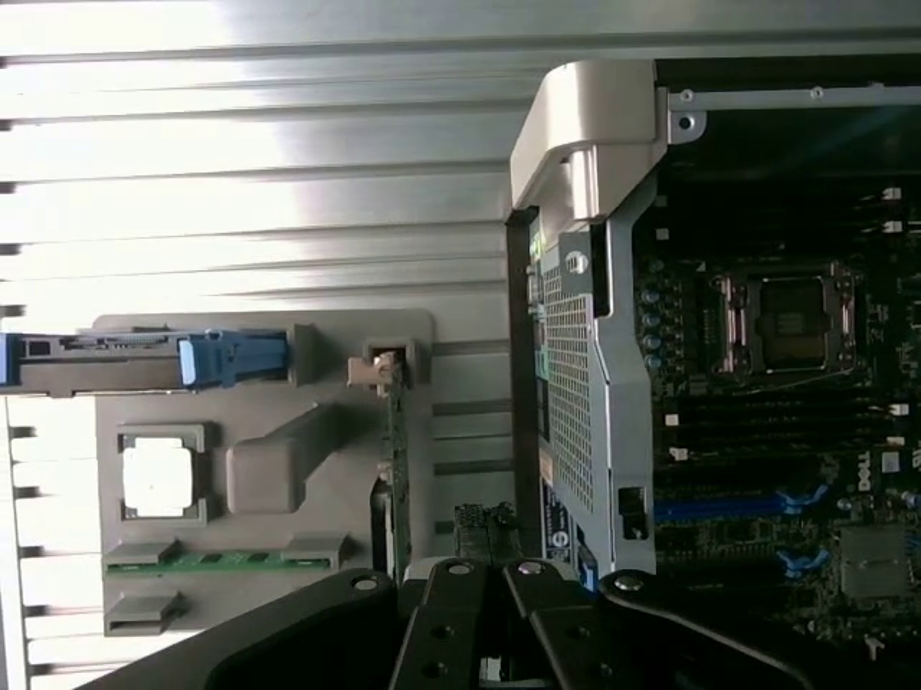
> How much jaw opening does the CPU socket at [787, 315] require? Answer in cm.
It's about 8.5 centimeters across.
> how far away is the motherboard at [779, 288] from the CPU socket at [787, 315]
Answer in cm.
Approximately 1.8 centimeters.
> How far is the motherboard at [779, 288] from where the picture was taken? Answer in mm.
The motherboard at [779, 288] sits about 360 millimeters away.
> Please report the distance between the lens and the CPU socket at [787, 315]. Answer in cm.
Around 36.0 centimeters.
